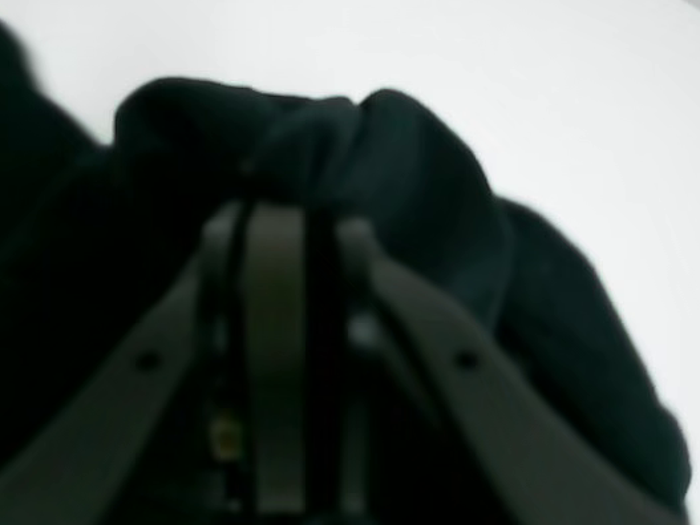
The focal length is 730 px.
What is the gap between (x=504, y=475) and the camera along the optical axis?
6.7 cm

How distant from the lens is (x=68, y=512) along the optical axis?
0.202 ft

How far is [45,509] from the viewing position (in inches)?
2.43

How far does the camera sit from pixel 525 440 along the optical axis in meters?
0.072
